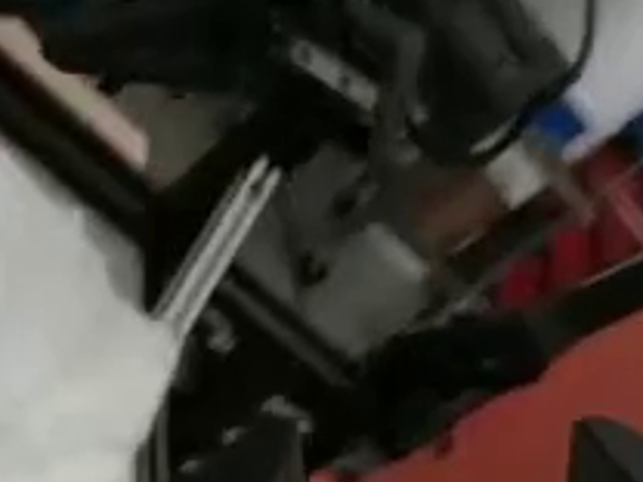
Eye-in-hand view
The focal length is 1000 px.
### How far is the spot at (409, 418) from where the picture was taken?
around 815 millimeters

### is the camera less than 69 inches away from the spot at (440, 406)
yes

